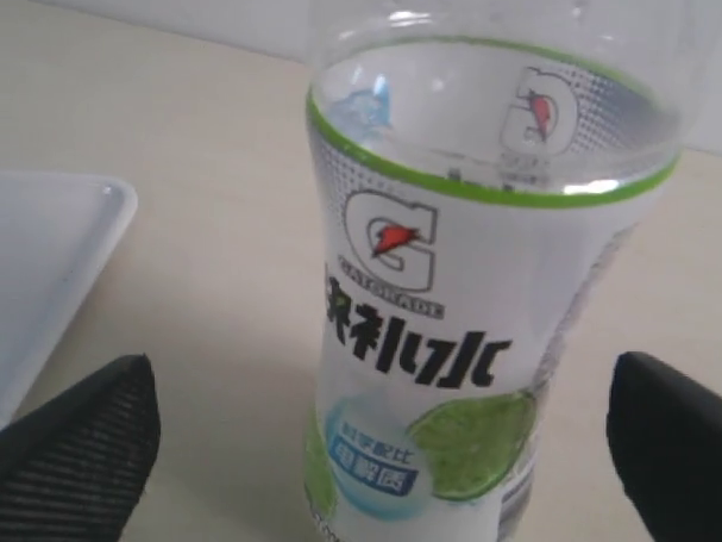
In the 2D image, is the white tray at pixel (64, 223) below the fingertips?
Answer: no
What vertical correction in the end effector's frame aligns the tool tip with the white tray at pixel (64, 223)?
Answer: down: 28 mm
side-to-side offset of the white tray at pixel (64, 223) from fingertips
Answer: left: 160 mm
